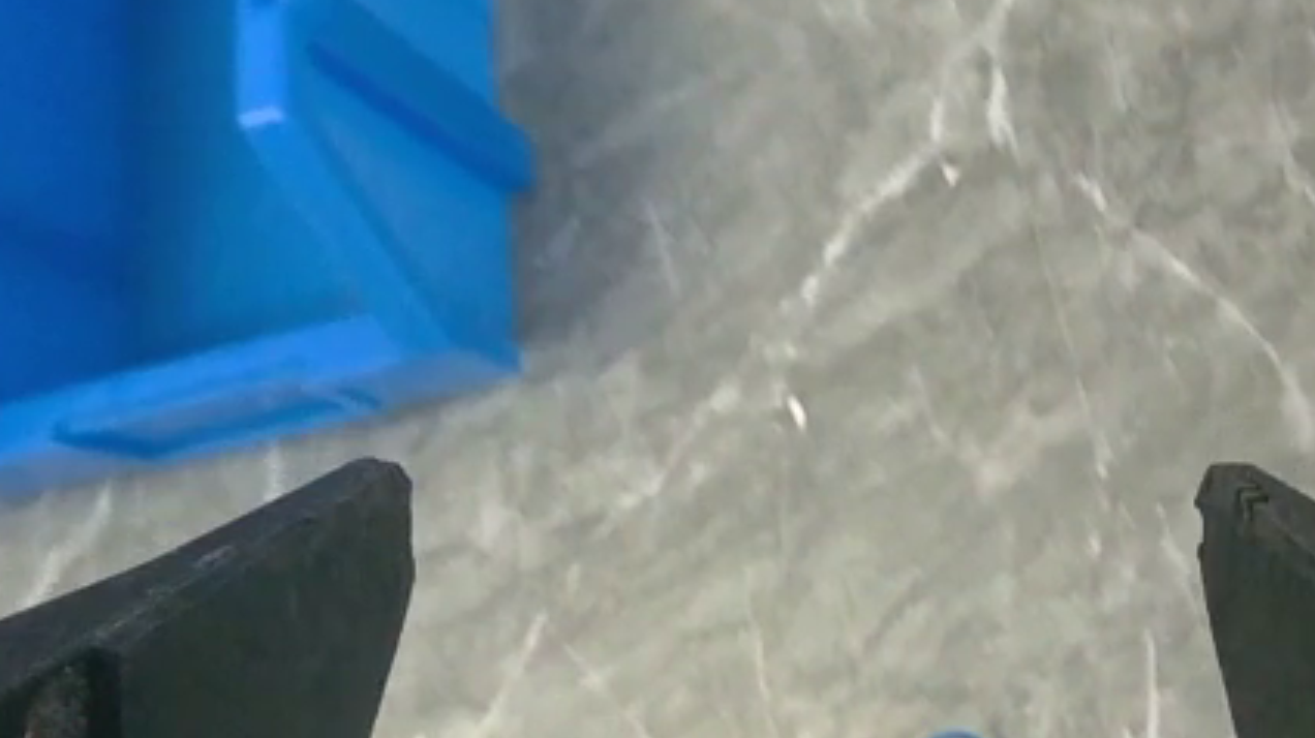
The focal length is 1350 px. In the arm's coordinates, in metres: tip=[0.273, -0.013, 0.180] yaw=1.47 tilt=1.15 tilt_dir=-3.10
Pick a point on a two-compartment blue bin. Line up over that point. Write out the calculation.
Two-compartment blue bin: pixel (23, 153)
Spot straight below the gripper: (1045, 587)
Offset right in the image: about -0.278 m
Offset up in the image: about 0.121 m
Image right, in the arm's axes = (cos(yaw), sin(yaw)) = (cos(1.47), sin(1.47)) = (0.101, 0.995)
Image up, in the arm's axes = (-sin(yaw), cos(yaw)) = (-0.995, 0.101)
Move = offset right * image right + offset up * image up = -0.278 * (0.101, 0.995) + 0.121 * (-0.995, 0.101) = (-0.148, -0.264) m
Target = tip + move = (0.273, -0.013) + (-0.148, -0.264) = (0.125, -0.277) m
Length of the move = sqrt((-0.148)^2 + (-0.264)^2) = 0.303 m
Lined up before the move (within 0.02 m)? 0.303 >= 0.02, so no
